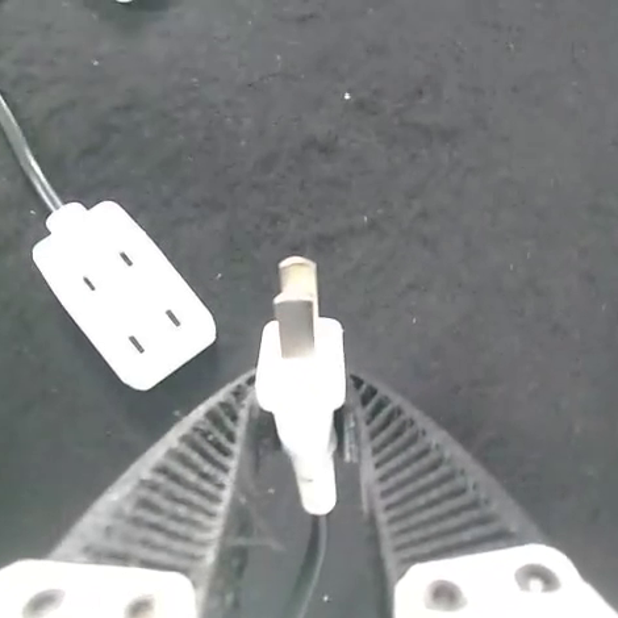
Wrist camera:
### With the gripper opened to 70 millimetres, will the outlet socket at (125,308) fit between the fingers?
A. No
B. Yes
B. Yes

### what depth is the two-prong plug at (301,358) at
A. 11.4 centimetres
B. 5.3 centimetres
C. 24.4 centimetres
A. 11.4 centimetres

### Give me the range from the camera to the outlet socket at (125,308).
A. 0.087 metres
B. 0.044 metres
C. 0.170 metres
C. 0.170 metres

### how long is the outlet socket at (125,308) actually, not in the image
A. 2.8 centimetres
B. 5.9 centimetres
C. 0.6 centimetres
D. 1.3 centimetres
B. 5.9 centimetres

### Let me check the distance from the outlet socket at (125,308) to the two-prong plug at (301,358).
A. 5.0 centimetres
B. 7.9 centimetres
B. 7.9 centimetres

